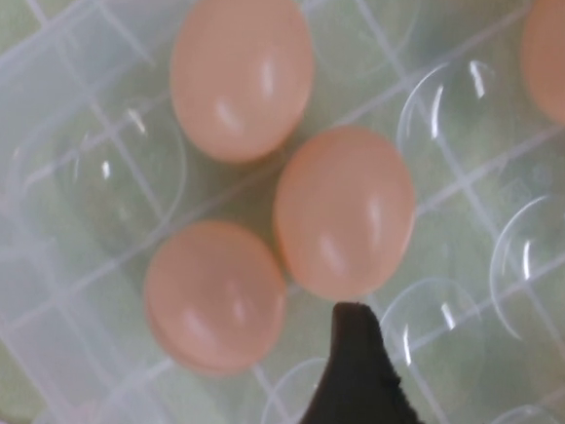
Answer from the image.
What's the camera depth reading for the box @ (108, 178) in cm? Answer in a sentence. Answer: It's 21 centimetres away.
What's the distance from my viewpoint to the point at (169, 205) in cm? Tell me briefly. Answer: 21 centimetres, roughly.
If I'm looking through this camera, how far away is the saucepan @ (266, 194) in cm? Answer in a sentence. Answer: I'd need a view that shows the saucepan, and this one doesn't.
